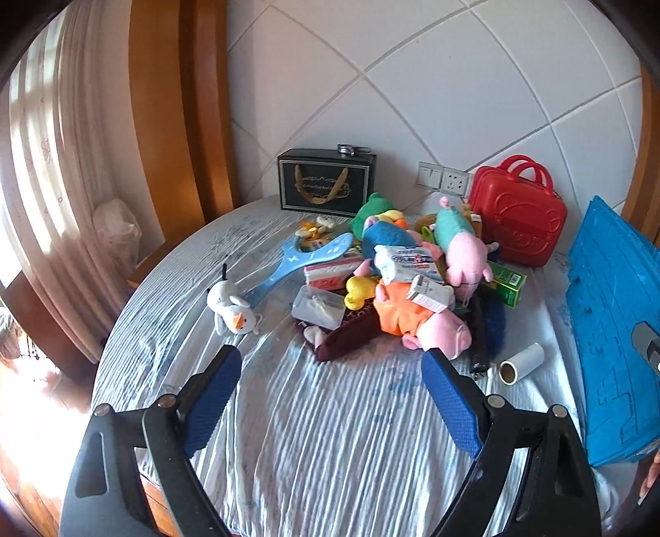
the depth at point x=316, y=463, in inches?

10.6in

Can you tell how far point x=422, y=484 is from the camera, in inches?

9.3in

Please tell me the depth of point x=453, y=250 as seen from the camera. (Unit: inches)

16.0in

